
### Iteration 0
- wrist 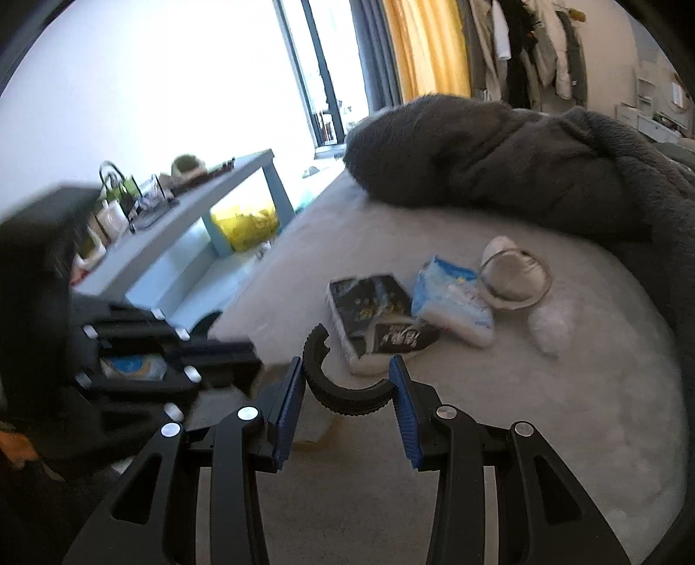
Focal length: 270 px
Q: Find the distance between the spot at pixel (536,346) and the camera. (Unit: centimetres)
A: about 14.7 cm
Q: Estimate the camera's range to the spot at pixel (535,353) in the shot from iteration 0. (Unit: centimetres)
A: about 14.3 cm
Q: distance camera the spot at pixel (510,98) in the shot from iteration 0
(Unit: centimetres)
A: about 102.0 cm

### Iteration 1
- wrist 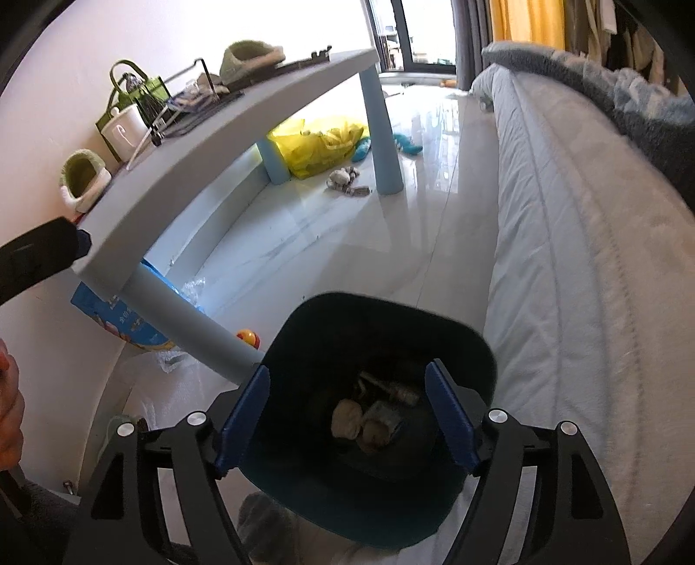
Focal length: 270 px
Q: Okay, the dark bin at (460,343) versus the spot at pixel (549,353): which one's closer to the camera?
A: the spot at pixel (549,353)
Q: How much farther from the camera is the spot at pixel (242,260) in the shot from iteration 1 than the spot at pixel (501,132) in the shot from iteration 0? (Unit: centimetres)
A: 52.9 cm
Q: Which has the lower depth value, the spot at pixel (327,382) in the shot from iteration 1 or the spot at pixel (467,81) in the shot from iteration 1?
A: the spot at pixel (327,382) in the shot from iteration 1
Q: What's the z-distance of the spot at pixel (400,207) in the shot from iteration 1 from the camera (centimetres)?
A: about 72.7 cm
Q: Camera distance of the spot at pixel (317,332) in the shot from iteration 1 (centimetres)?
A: about 31.0 cm
